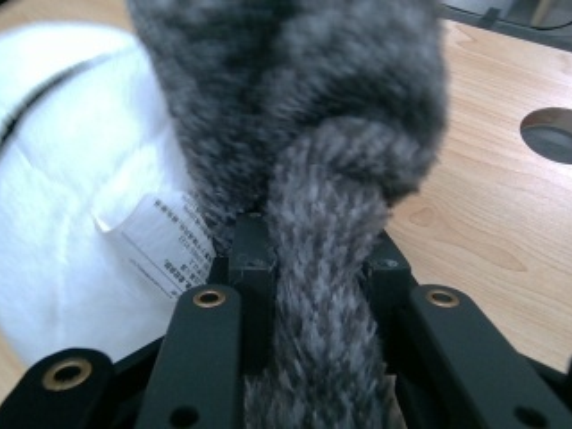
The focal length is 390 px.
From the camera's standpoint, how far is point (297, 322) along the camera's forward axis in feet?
0.24

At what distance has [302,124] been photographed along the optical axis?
8.5 centimetres

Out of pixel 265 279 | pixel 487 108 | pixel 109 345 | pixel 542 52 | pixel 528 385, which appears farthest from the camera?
pixel 542 52

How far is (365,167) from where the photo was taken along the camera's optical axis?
0.08 m

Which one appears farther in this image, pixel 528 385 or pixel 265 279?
pixel 265 279

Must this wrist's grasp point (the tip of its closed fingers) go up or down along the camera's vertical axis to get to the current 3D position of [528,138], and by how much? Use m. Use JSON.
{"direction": "up", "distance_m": 0.056}

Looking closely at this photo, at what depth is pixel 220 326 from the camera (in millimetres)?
64

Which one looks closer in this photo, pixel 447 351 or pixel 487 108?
pixel 447 351

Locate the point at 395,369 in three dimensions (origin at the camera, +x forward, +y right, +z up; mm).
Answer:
(75, 21, -29)

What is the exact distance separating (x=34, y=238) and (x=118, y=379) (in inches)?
3.68

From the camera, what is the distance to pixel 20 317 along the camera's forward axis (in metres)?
0.13

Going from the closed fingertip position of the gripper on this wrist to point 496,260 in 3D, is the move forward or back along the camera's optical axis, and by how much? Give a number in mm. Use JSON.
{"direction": "forward", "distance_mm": 101}

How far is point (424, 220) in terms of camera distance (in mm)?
231

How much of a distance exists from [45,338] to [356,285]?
0.339ft

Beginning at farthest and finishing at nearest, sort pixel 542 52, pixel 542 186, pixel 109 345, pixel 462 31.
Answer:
1. pixel 462 31
2. pixel 542 52
3. pixel 542 186
4. pixel 109 345

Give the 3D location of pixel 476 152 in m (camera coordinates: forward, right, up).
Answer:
(0.254, 0.122, 0.040)

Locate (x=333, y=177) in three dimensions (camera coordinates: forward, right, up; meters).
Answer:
(0.082, 0.010, 0.008)

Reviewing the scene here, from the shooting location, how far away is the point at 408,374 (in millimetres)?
70

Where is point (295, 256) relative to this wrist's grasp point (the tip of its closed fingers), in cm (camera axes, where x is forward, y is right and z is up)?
(-3.5, -0.2, -0.2)

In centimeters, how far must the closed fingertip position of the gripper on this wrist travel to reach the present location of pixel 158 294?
4.7

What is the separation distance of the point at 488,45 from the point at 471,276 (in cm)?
20.2

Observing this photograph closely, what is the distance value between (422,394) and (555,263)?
187mm

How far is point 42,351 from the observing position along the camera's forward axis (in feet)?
0.40

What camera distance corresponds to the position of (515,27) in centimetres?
132.0

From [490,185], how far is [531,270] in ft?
0.19

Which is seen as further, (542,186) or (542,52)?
(542,52)

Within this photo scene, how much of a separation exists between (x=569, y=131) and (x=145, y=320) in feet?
0.94
